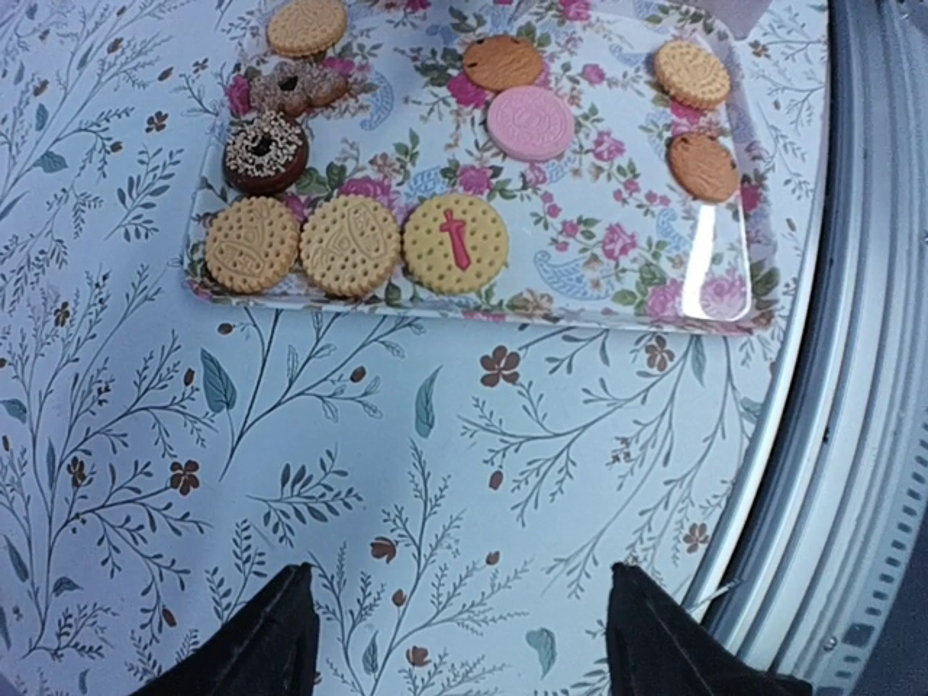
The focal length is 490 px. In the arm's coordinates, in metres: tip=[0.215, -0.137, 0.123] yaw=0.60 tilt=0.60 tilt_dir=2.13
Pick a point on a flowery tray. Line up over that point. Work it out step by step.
Flowery tray: at (616, 250)
Where the gripper would land: (456, 499)
Offset right in the picture ~ 0.078 m
Offset up in the picture ~ 0.115 m
Picture right, in the arm's axes = (cos(yaw), sin(yaw)) = (cos(0.60), sin(0.60)) = (0.825, 0.565)
Picture up, in the arm's axes = (-sin(yaw), cos(yaw)) = (-0.565, 0.825)
Move = offset right * picture right + offset up * picture up = 0.078 * (0.825, 0.565) + 0.115 * (-0.565, 0.825) = (-0.001, 0.139) m
Target = tip + move = (0.215, -0.137) + (-0.001, 0.139) = (0.214, 0.002) m
Distance to move = sqrt((-0.001)**2 + 0.139**2) = 0.139 m
Already lined up (within 0.02 m)? 0.139 >= 0.02, so no
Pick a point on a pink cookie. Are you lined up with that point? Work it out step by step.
Pink cookie: at (529, 122)
Where the gripper would land: (456, 499)
Offset right in the picture ~ 0.039 m
Offset up in the picture ~ 0.183 m
Picture right, in the arm's axes = (cos(yaw), sin(yaw)) = (cos(0.60), sin(0.60)) = (0.825, 0.565)
Picture up, in the arm's axes = (-sin(yaw), cos(yaw)) = (-0.565, 0.825)
Move = offset right * picture right + offset up * picture up = 0.039 * (0.825, 0.565) + 0.183 * (-0.565, 0.825) = (-0.071, 0.173) m
Target = tip + move = (0.215, -0.137) + (-0.071, 0.173) = (0.144, 0.036) m
Distance to move = sqrt((-0.071)**2 + 0.173**2) = 0.187 m
Lined up (within 0.02 m)? 0.187 >= 0.02, so no
